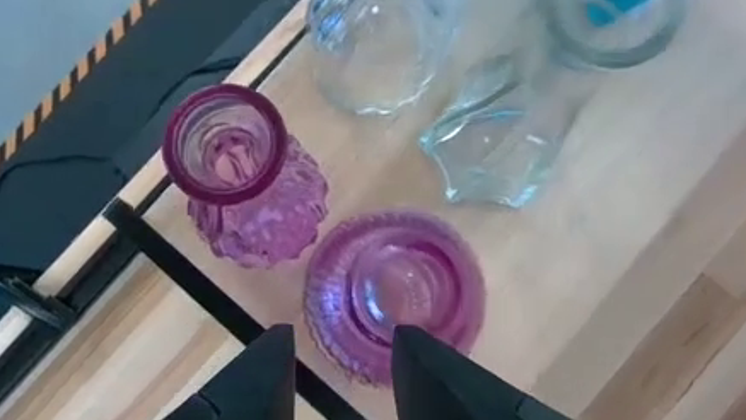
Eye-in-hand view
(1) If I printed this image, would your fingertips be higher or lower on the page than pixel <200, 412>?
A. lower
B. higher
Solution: B.
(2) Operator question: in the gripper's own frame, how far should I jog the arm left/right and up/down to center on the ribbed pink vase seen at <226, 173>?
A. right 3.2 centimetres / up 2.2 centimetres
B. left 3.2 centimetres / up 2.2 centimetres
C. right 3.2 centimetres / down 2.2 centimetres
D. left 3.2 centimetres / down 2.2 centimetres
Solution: B.
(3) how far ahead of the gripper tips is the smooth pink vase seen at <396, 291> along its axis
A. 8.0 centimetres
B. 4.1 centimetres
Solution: B.
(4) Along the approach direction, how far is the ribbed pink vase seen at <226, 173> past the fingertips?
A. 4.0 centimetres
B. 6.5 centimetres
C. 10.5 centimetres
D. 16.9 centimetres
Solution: B.
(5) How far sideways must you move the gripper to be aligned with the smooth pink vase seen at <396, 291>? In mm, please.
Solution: Right 16 millimetres.
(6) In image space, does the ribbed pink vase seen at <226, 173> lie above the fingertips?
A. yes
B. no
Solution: A.
